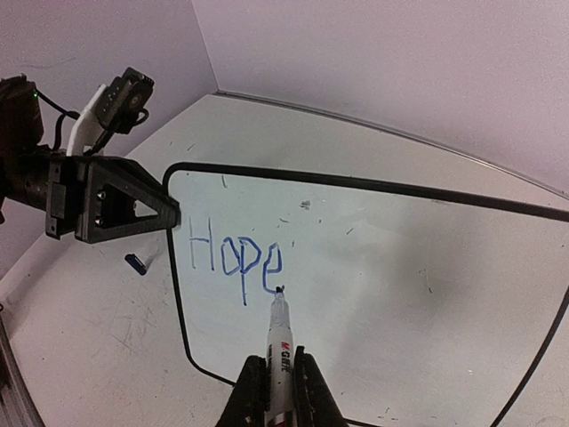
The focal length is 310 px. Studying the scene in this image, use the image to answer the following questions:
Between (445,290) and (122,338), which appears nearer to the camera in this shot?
(445,290)

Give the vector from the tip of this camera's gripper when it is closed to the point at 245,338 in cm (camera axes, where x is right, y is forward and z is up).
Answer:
(-2.7, 13.9, -4.8)

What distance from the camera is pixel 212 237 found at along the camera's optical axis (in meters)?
0.207

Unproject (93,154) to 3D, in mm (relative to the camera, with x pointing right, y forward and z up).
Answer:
(-147, 213, 49)

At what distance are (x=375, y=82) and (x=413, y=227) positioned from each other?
450 millimetres

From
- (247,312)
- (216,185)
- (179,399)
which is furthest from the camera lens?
(179,399)

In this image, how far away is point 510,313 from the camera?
148 millimetres

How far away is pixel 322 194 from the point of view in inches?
6.65

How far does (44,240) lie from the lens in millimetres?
503

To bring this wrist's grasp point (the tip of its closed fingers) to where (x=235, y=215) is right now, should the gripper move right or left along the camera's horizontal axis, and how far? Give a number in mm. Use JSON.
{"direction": "left", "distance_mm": 29}

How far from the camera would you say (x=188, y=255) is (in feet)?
0.727

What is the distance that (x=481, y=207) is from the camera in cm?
13.8

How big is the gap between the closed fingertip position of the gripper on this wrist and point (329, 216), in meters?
0.097

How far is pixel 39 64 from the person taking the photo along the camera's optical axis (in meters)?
0.419

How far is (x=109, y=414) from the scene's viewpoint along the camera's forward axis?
0.274 meters

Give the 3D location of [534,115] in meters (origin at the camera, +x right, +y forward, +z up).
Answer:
(0.404, 0.346, 0.157)

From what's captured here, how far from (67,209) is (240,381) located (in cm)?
19.2

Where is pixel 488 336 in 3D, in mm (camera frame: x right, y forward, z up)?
(139, 158, -80)

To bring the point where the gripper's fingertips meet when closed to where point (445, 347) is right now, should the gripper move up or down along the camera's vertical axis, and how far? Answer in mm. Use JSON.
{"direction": "down", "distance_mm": 38}

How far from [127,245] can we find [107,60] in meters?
0.412

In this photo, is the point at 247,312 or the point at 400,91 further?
the point at 400,91

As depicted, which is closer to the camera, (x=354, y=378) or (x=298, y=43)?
(x=354, y=378)

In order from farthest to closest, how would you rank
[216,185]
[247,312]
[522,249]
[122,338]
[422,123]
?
[422,123], [122,338], [247,312], [216,185], [522,249]

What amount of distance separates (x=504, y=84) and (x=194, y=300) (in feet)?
1.675

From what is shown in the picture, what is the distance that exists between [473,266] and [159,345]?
1.109 ft

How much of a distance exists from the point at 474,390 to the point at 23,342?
0.596 metres

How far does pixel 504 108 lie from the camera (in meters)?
0.379
